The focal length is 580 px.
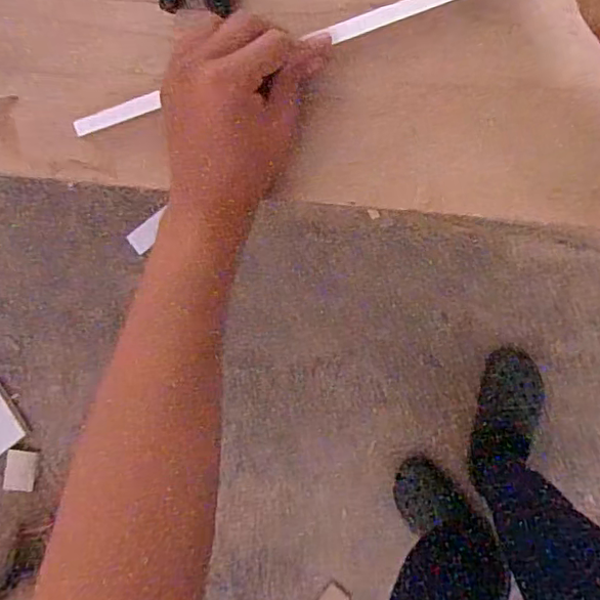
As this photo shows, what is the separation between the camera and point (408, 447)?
1.097m

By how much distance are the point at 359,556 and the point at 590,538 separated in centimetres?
47.8

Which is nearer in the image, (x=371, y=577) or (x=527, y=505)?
(x=527, y=505)

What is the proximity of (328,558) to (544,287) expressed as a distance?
645mm

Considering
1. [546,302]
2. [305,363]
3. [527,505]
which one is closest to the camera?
[527,505]

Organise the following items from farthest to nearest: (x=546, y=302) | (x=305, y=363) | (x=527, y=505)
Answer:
(x=305, y=363)
(x=546, y=302)
(x=527, y=505)

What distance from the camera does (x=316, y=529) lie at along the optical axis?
114.6cm

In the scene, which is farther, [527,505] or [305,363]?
[305,363]

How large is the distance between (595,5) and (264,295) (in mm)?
914

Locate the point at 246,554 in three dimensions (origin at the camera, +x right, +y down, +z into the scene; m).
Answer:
(-0.099, 0.473, 1.151)

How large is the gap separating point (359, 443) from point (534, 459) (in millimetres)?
313

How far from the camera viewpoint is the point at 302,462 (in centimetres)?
114.5

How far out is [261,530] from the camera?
3.779 feet

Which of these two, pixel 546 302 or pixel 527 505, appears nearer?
pixel 527 505

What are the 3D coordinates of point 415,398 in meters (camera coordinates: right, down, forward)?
(0.216, 0.181, 1.096)

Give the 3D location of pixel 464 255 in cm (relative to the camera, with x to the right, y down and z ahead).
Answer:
(30.3, -8.3, 105.1)

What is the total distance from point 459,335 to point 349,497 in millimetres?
369

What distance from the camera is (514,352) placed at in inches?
41.59

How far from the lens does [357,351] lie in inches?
44.25

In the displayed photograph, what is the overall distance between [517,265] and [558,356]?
17.8cm

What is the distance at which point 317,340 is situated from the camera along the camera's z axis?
3.716 ft

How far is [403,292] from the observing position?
3.568 feet

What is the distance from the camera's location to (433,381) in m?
1.084
